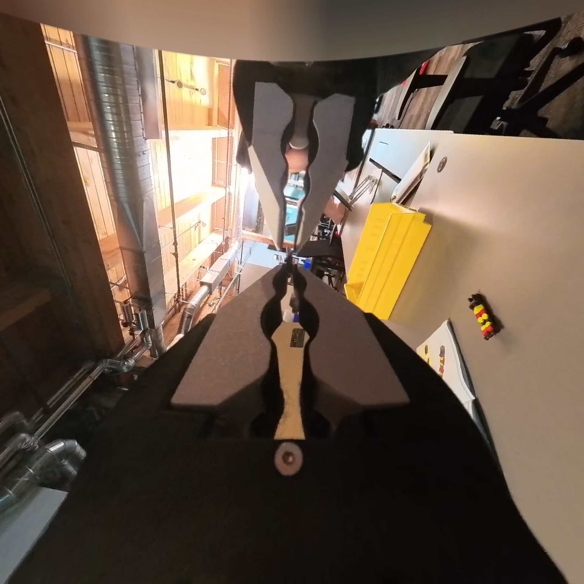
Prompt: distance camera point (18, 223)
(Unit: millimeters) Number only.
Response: 2100

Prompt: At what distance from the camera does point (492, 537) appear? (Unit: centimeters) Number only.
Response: 4.1

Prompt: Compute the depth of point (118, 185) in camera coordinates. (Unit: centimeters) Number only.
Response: 222.8

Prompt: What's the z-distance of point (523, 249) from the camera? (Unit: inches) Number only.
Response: 12.5

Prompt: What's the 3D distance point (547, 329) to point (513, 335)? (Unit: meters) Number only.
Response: 0.039

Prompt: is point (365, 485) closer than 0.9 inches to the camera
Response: no

